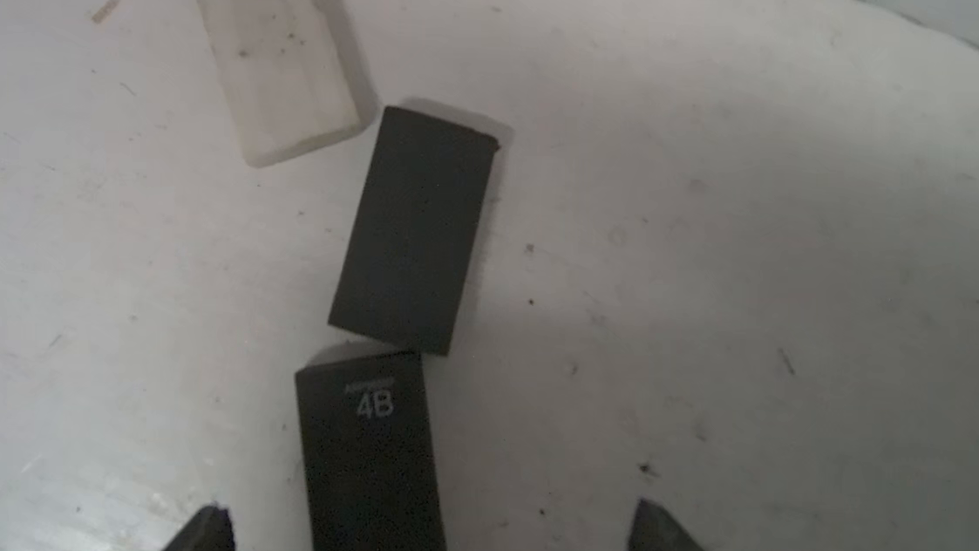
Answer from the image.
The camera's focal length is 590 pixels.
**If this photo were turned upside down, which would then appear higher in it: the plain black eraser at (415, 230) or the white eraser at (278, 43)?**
the plain black eraser

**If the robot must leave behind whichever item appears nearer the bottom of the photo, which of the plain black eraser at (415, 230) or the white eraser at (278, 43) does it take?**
the white eraser

